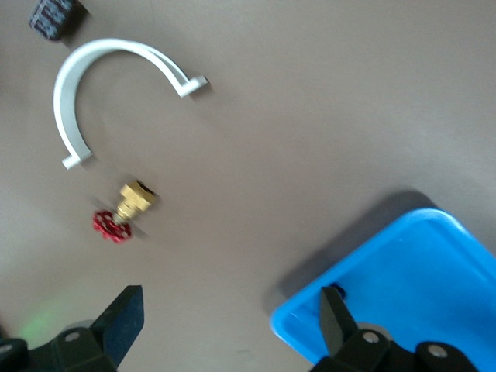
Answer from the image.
Should a rope on the blue tray at x=419, y=280 be pulled rightwards to centre it in the frame?
[A] yes
[B] no
[B] no
Turn the image a quarter turn anticlockwise: which of the small brass fitting at x=138, y=197 or the white curved clip at x=80, y=60 is then nearer the right-hand edge?
[A] the white curved clip
[B] the small brass fitting
[B] the small brass fitting
Moving your eyes upward from the bottom of the picture, which do you hit first: the small brass fitting at x=138, y=197 or the white curved clip at x=80, y=60?
[A] the small brass fitting
[B] the white curved clip
[A] the small brass fitting
